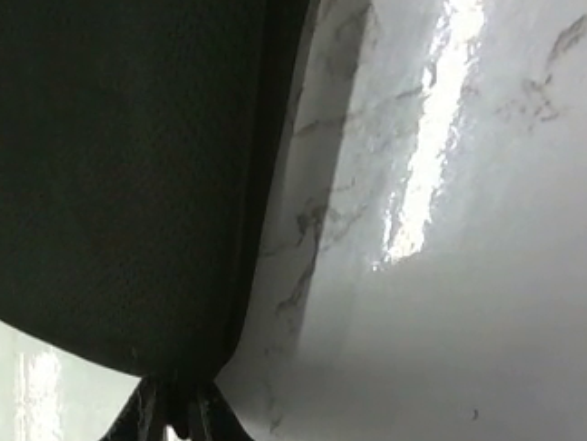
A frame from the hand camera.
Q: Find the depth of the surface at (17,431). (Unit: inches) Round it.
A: The surface at (17,431) sits about 8 in away.
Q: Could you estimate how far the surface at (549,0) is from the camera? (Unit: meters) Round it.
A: Depth: 0.10 m.
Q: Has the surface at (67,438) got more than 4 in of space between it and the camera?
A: yep
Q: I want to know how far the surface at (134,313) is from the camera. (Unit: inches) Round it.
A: Roughly 5 in from the viewpoint.
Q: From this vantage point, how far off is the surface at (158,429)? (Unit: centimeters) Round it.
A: Around 13 cm.
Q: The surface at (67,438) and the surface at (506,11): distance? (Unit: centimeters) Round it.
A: They're about 15 cm apart.
